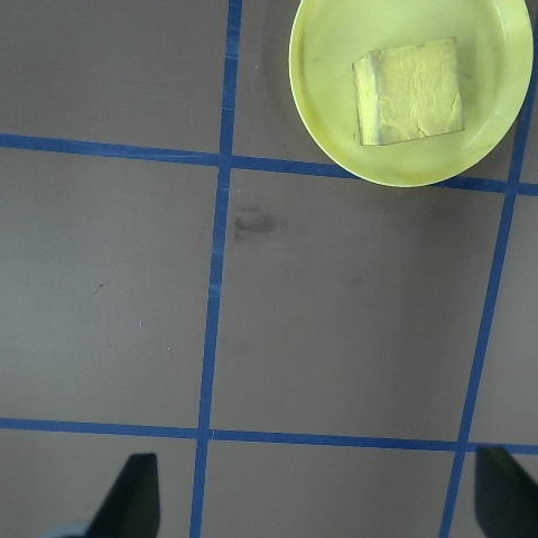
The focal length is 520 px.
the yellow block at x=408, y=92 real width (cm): 7
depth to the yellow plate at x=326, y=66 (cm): 39
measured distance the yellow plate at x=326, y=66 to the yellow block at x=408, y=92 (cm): 8
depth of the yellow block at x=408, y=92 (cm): 35
